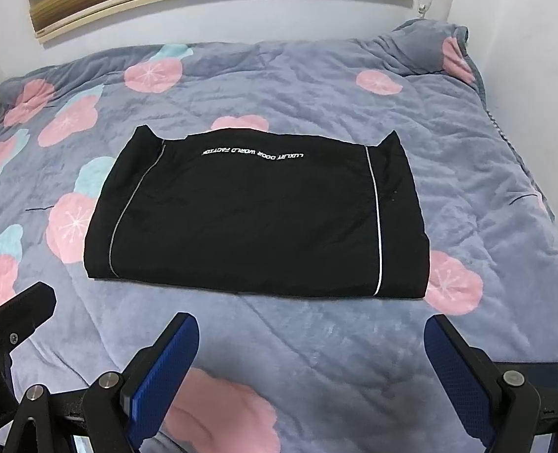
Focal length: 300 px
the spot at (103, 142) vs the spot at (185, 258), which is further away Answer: the spot at (103, 142)
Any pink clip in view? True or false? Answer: false
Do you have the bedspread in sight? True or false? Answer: true
